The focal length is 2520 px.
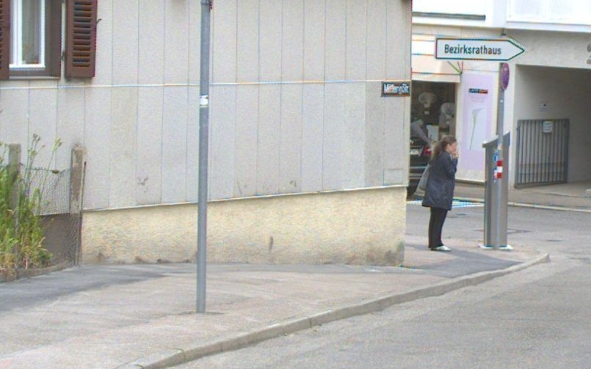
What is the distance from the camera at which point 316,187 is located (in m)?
28.5

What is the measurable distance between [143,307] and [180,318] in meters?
0.77

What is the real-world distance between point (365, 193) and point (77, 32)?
5.22 metres

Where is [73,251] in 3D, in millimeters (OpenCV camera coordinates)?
(-2219, 666, 25192)

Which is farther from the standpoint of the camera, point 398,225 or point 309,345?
point 398,225

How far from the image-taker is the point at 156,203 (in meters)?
26.2

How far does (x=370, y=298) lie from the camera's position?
2445cm

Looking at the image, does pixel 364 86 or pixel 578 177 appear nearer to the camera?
pixel 364 86

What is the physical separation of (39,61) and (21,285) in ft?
10.1

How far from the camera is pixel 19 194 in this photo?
22609 millimetres

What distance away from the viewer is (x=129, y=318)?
2047 centimetres

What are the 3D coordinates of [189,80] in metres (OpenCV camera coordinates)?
(-1.12, -1.09, 26.53)

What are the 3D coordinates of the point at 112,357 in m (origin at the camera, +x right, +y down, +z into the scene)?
(-1.26, 1.18, 17.29)

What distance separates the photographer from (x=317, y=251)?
94.1 ft

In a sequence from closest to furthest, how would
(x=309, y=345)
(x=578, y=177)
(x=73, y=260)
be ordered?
(x=309, y=345) < (x=73, y=260) < (x=578, y=177)

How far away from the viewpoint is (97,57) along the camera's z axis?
25.3 metres

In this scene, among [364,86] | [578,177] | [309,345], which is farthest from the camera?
[578,177]

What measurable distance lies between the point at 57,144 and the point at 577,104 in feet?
98.6

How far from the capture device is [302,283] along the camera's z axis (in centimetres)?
2581

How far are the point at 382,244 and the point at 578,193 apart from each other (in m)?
23.0

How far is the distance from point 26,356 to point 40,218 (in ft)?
20.8

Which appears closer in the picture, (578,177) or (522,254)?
(522,254)

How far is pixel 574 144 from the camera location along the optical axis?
53761 millimetres
